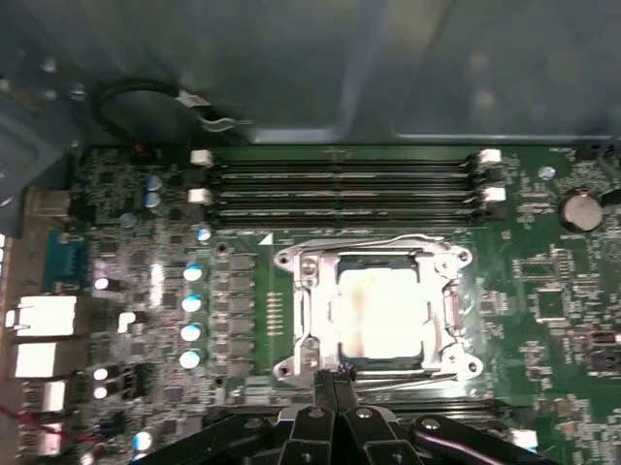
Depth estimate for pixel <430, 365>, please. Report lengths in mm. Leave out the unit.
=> 189
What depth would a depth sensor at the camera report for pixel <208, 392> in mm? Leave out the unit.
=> 189
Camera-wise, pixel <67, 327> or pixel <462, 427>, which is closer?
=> pixel <462, 427>
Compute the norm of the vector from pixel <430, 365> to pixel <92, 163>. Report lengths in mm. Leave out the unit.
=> 208
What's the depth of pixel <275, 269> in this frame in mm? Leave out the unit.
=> 201
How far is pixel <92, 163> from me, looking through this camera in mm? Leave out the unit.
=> 209
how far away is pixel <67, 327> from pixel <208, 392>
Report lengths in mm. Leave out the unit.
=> 71
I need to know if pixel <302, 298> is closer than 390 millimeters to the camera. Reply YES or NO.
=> YES
